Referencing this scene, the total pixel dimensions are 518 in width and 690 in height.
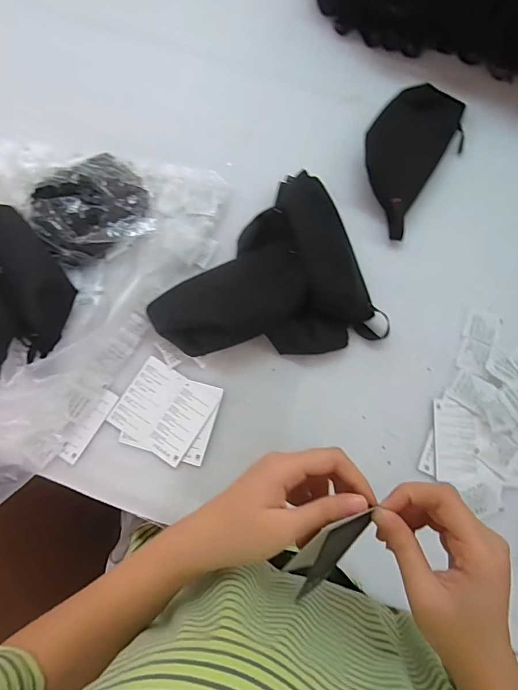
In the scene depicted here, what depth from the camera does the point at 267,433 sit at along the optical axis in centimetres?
47.4

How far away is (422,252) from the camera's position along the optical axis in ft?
1.697

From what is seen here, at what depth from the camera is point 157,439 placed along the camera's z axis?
0.473 meters

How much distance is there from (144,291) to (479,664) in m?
0.429

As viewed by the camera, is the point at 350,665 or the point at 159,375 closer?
the point at 350,665

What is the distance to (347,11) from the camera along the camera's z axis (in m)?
0.582

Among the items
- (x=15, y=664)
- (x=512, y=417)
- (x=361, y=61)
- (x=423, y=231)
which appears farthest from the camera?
(x=361, y=61)

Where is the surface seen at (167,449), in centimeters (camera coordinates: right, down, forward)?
(-10.3, 11.8, 46.7)

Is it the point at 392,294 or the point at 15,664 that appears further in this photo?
the point at 392,294

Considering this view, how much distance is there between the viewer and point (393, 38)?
575 millimetres

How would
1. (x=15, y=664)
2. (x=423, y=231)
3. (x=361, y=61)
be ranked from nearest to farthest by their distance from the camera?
(x=15, y=664) < (x=423, y=231) < (x=361, y=61)

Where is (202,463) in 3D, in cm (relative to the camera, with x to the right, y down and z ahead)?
(-6.4, 13.3, 46.5)

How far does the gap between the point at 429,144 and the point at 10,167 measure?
52.1cm

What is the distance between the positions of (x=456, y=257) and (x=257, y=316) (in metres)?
0.261

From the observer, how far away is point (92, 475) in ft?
1.533

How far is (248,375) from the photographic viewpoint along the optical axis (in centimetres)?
48.7

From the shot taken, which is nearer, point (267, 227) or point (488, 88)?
point (267, 227)

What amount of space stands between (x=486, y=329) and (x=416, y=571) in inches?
12.99

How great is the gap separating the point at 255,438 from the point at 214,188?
12.60 inches

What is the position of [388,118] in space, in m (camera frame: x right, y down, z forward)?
(0.163, -0.286, 0.523)

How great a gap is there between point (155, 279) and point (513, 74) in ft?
1.814

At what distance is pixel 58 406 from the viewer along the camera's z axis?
1.512ft

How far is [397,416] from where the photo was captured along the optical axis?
47.5 centimetres
